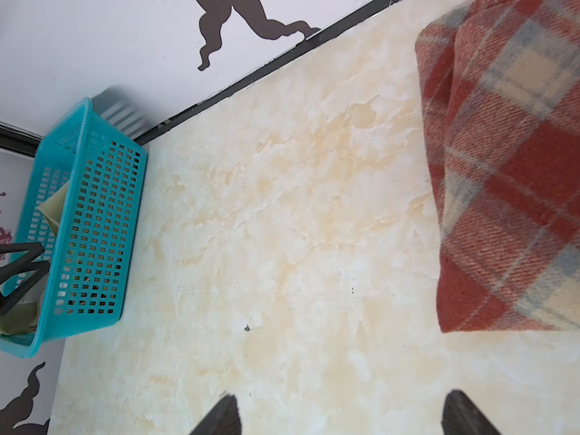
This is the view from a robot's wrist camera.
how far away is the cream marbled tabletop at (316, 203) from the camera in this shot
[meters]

0.324m

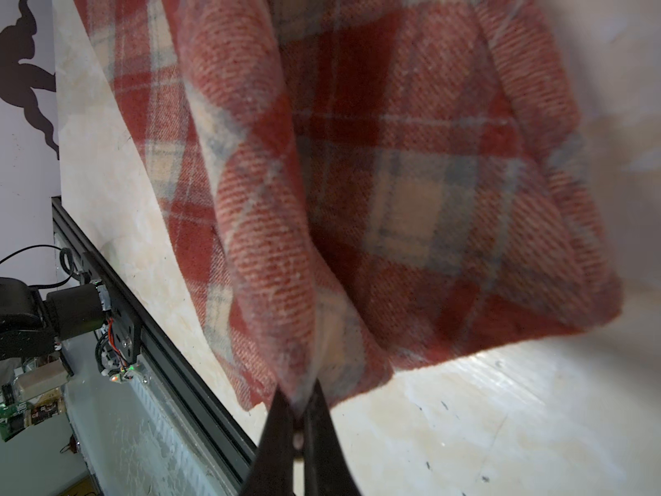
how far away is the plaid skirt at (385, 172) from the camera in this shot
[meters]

0.122m

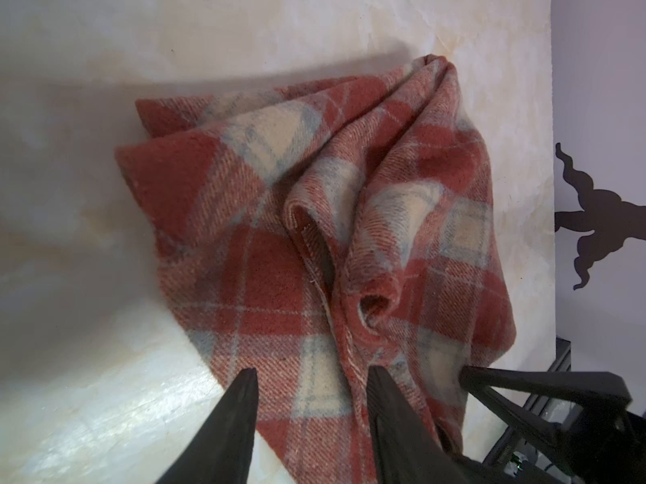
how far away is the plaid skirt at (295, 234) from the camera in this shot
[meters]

0.139m

